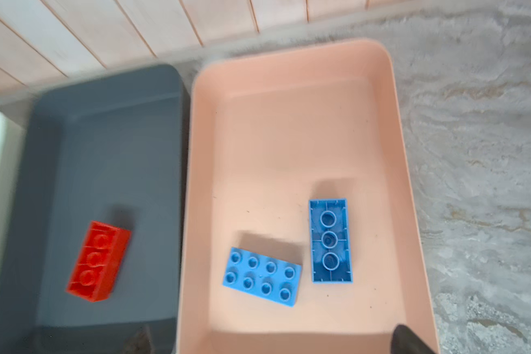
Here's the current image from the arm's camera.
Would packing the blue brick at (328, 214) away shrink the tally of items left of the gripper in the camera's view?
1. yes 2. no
2.
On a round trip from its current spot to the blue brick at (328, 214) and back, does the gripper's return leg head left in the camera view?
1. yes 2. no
1.
